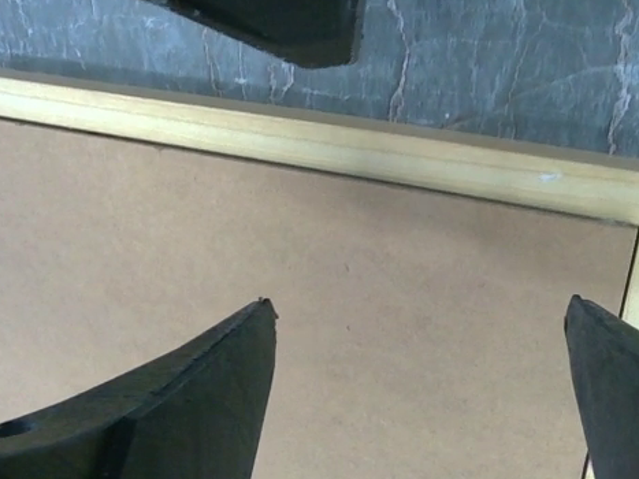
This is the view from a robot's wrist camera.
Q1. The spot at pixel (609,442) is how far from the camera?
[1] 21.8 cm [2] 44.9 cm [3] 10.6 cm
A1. 3

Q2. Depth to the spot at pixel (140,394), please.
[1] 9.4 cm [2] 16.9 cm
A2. 1

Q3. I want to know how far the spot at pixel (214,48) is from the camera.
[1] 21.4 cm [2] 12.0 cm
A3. 1

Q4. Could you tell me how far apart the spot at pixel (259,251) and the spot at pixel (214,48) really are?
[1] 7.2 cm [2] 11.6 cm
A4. 1

